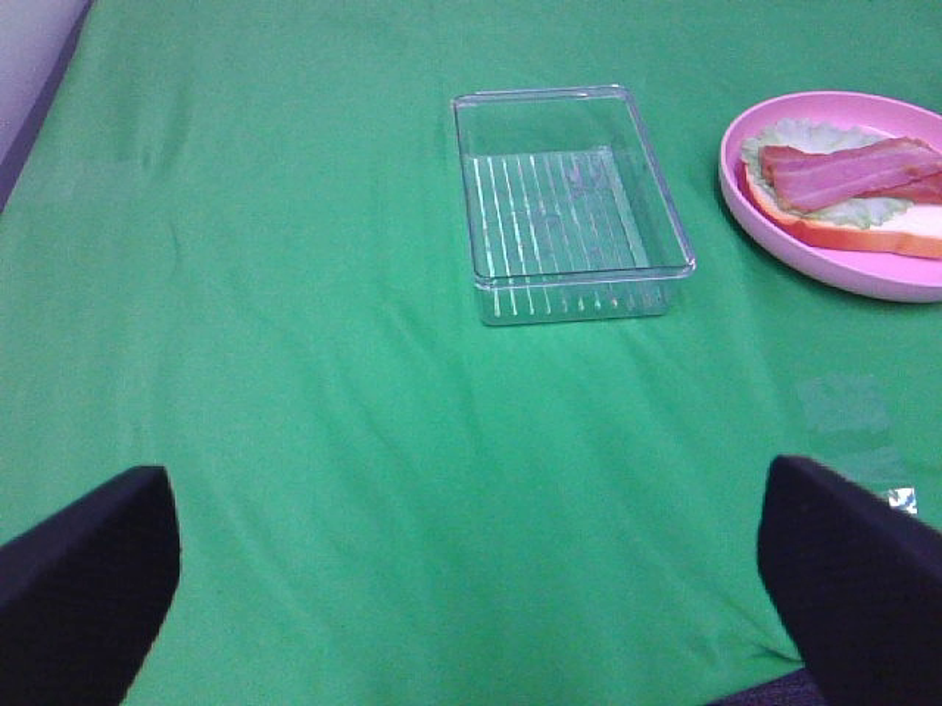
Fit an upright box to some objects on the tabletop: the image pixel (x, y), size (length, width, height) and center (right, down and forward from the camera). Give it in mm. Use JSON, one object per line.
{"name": "clear plastic container", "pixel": [571, 215], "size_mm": [192, 134, 45], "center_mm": [62, -105, 499]}

